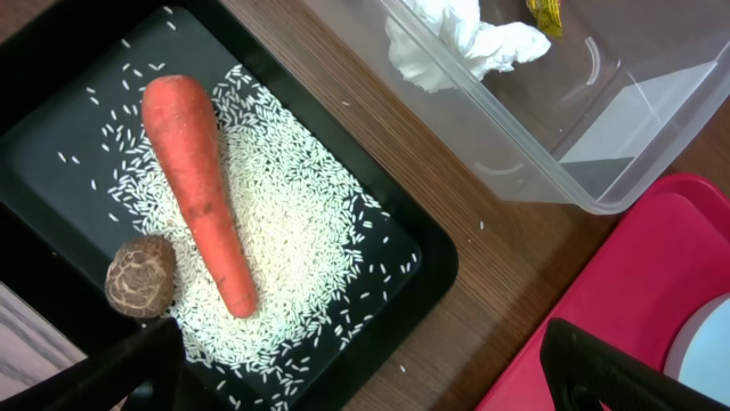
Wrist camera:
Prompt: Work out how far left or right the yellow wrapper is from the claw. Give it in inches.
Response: Right 5.1in

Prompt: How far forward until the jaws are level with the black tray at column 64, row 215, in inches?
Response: ~5.1in

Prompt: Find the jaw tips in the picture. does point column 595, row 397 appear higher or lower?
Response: Lower

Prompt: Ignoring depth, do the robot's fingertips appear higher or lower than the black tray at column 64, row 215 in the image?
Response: Lower

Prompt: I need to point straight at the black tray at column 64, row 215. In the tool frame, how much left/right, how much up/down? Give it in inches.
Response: Left 7.3in, down 1.3in

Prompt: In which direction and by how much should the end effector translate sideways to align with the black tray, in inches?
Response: Left 7.3in

